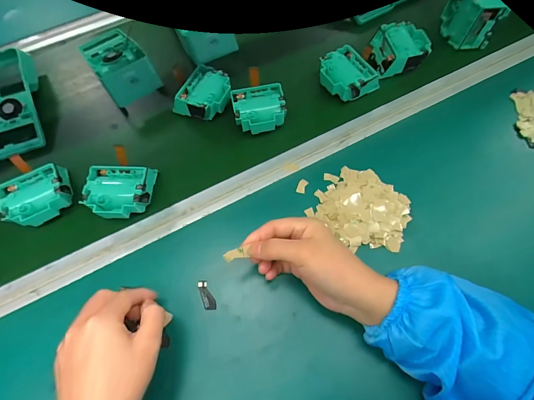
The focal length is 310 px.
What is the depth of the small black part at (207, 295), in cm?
37.1
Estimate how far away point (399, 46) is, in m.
0.477
